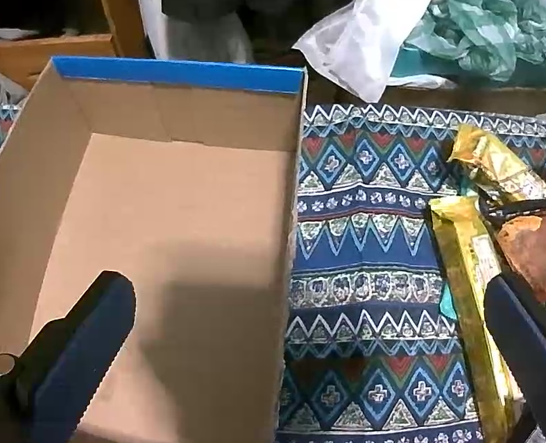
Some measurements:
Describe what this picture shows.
An open, empty box sits on a patterned cloth beside some shiny packets, with plastic bags behind and dark gripper fingers at the lower edges.
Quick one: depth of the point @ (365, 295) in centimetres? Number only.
32.2
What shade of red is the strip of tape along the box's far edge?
It's not red; it's blue.
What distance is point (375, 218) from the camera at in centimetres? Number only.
35.1
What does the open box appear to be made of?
Cardboard
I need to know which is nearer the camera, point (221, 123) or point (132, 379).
point (132, 379)
